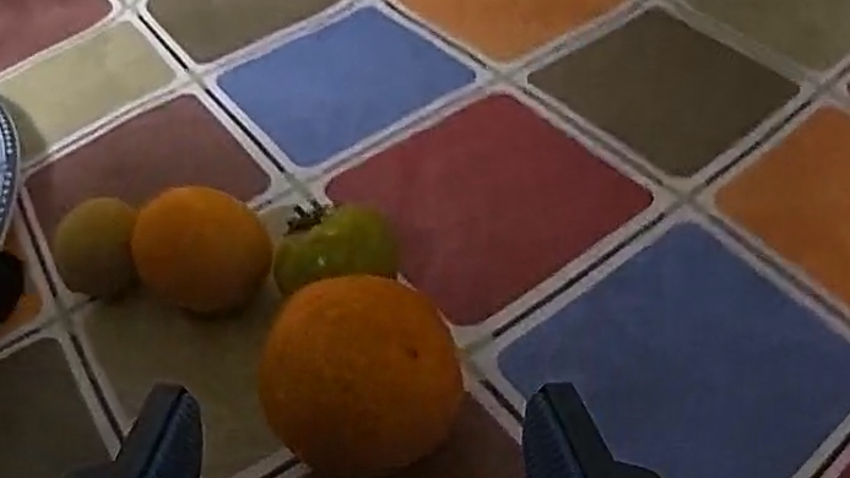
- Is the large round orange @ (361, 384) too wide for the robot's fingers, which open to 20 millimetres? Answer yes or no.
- Yes.
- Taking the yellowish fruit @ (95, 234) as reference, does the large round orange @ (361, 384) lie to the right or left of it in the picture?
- Right.
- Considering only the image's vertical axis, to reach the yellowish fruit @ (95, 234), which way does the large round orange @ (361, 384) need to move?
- Up.
